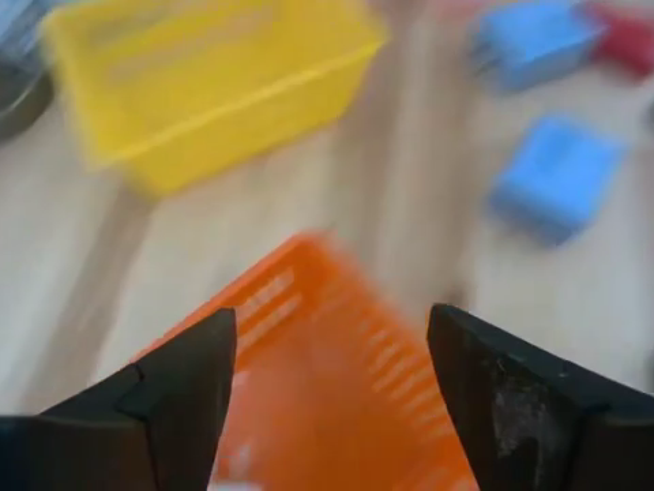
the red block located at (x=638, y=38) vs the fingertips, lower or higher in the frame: higher
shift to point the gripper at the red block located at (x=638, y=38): right 200 millimetres / up 86 millimetres
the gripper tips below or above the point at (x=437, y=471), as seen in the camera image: above
